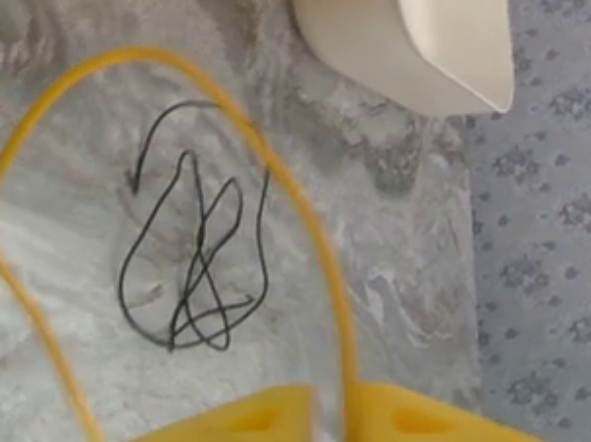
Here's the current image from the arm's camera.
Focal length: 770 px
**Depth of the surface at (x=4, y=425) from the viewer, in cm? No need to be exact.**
Around 28 centimeters.

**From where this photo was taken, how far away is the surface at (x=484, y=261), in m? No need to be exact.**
Depth: 0.81 meters.

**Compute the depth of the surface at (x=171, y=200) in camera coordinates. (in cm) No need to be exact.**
About 36 centimeters.

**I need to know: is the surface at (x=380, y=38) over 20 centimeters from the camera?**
Yep

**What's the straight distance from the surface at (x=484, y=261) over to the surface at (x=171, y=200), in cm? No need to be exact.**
~52 centimeters

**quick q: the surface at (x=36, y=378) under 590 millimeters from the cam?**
Yep

